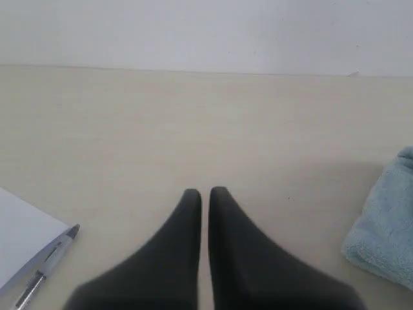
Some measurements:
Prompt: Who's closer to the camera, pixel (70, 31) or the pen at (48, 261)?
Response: I'd say the pen at (48, 261).

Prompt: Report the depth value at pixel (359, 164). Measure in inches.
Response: Approximately 16.9 inches.

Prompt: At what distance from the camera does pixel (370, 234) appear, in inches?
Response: I'd say 12.2 inches.

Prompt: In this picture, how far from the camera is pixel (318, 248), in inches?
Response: Its depth is about 12.4 inches.

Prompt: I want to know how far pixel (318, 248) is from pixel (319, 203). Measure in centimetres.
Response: Looks like 6.4 centimetres.

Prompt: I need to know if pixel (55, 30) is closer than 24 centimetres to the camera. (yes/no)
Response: no

